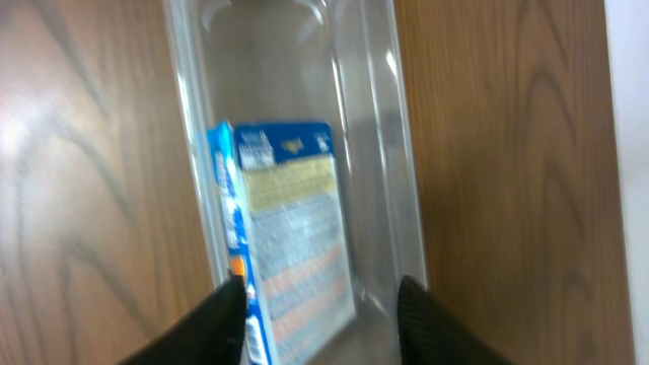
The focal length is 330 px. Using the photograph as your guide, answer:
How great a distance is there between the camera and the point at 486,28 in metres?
0.336

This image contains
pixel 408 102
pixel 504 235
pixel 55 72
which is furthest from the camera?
pixel 504 235

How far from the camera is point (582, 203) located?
382 millimetres

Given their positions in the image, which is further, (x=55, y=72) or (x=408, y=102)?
(x=408, y=102)

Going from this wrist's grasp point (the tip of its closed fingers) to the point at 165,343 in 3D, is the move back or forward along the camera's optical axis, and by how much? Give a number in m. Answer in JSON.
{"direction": "back", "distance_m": 0.037}

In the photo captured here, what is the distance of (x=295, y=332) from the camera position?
24.3 centimetres

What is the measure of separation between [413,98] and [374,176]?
85 millimetres

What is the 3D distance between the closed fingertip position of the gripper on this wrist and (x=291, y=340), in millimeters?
168

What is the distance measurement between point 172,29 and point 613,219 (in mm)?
520

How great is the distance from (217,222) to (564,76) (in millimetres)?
400

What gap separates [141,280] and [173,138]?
0.119 meters

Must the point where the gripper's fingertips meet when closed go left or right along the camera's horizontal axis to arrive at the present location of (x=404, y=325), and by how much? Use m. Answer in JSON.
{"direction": "right", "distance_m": 0.022}

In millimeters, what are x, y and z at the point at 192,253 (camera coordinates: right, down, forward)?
(-108, 61, 275)

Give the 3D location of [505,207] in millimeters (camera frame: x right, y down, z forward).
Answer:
(199, 28, 355)

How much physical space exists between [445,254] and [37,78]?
1.259 feet

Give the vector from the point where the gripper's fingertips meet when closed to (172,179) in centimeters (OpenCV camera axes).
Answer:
(-12.1, -3.6, 17.3)

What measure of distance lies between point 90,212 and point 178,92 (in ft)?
0.381

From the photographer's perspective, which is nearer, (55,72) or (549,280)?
(55,72)

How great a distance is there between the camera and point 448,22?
1.064 ft

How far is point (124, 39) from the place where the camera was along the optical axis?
254mm

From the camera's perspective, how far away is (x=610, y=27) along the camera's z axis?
36.9cm

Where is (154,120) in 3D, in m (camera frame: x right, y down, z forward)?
(-0.134, -0.049, 0.262)

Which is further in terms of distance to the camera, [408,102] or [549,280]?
[549,280]

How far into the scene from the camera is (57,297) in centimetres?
25.2

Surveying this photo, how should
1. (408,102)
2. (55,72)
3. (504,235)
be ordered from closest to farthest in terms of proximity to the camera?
1. (55,72)
2. (408,102)
3. (504,235)

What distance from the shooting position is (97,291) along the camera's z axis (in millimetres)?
259

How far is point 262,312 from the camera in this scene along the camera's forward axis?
22.7 cm
